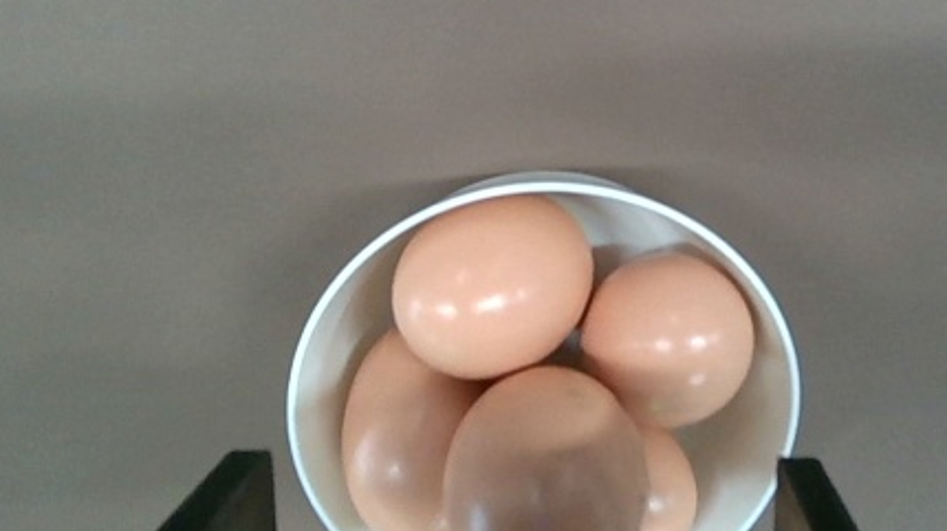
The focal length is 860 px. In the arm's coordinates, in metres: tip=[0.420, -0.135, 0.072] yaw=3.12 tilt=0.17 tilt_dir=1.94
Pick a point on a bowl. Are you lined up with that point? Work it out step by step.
Bowl: at (732, 448)
Where the gripper would land: (532, 457)
Error right in the picture: about 0.050 m
Error up in the picture: about -0.024 m
Picture right, in the arm's axes = (cos(yaw), sin(yaw)) = (cos(3.12), sin(3.12)) = (-1.000, 0.022)
Picture up, in the arm's axes = (-sin(yaw), cos(yaw)) = (-0.022, -1.000)
Move = error right * picture right + error up * picture up = 0.050 * (-1.000, 0.022) + (-0.024) * (-0.022, -1.000) = (-0.049, 0.025) m
New position = tip + move = (0.420, -0.135) + (-0.049, 0.025) = (0.371, -0.110) m
Length of the move = sqrt((-0.049)^2 + 0.025^2) = 0.055 m
Lined up (within 0.02 m)? 0.055 >= 0.02, so no
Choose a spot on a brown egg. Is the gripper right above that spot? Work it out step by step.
Brown egg: at (492, 280)
Where the gripper would land: (532, 457)
Error right in the picture: about -0.008 m
Error up in the picture: about 0.028 m
Picture right, in the arm's axes = (cos(yaw), sin(yaw)) = (cos(3.12), sin(3.12)) = (-1.000, 0.022)
Picture up, in the arm's axes = (-sin(yaw), cos(yaw)) = (-0.022, -1.000)
Move = error right * picture right + error up * picture up = -0.008 * (-1.000, 0.022) + 0.028 * (-0.022, -1.000) = (0.007, -0.028) m
New position = tip + move = (0.420, -0.135) + (0.007, -0.028) = (0.427, -0.163) m
Length of the move = sqrt(0.007^2 + (-0.028)^2) = 0.029 m
Lined up (within 0.02 m)? 0.029 >= 0.02, so no
